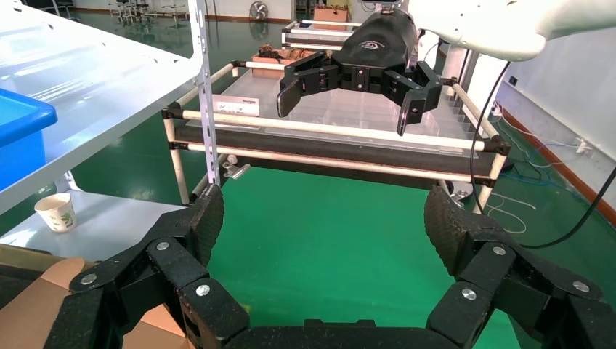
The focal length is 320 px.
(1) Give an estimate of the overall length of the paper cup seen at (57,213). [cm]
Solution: Estimated 9.3 centimeters.
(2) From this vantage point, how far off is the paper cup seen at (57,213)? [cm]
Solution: It's about 74.5 centimeters away.
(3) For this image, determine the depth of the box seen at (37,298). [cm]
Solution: The box seen at (37,298) sits about 40.2 centimeters away.
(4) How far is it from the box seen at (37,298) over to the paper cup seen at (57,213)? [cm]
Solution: Estimated: 43.0 centimeters.
